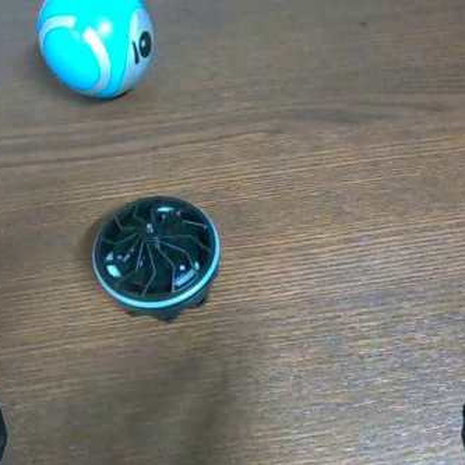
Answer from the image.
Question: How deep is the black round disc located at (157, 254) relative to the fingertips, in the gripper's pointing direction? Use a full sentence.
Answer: Looking down the gripper's axis, the fingertips are behind the black round disc located at (157, 254) by 0.095 meters.

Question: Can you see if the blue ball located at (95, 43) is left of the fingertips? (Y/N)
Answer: Y

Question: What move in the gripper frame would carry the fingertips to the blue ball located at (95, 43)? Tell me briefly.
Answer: You'd move 0.062 meters left, 0.071 meters up and 0.170 meters forward.

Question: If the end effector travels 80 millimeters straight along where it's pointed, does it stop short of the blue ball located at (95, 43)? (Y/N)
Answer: Y

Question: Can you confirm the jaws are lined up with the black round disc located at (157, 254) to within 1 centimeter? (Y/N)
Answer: N

